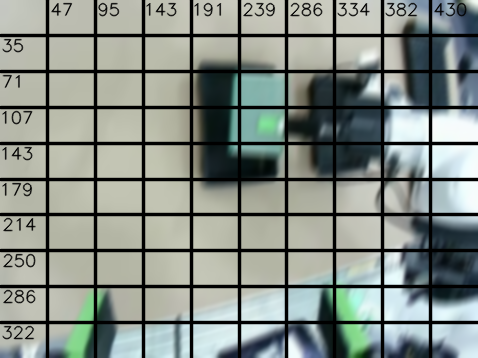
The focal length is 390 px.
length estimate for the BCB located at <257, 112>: 11.9 cm.
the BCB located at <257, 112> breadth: 7.8 cm.
